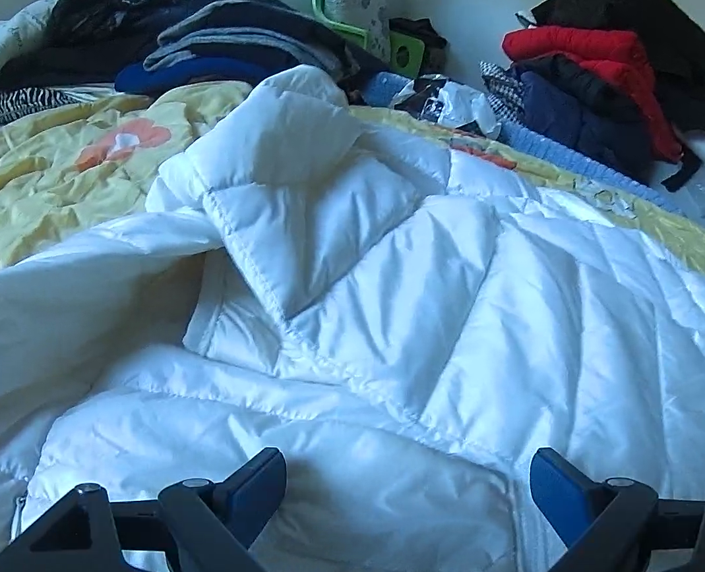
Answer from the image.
**the depth at the yellow floral bedspread @ (20, 177) (cm)? Return JSON.**
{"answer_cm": 35.4}

**Compute the depth of the spot at pixel (320, 257) in camera coordinates. Answer in cm. Return JSON.**
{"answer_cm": 19.3}

**In this picture, how far from the camera is the white quilted puffer jacket @ (448, 309) (cm)? Return JSON.**
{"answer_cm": 19.5}

**which one closer to camera, the spot at pixel (409, 194) or the spot at pixel (214, 198)? Return JSON.**
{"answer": "spot at pixel (214, 198)"}

**Depth reading at the spot at pixel (45, 239) (cm)? Return JSON.**
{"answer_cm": 25.4}

**Please report the distance between the lens and the spot at pixel (118, 87). Answer in cm. Return JSON.**
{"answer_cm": 60.4}

**Distance of the spot at pixel (189, 32) from the lens (cm)? Return JSON.**
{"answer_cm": 58.6}

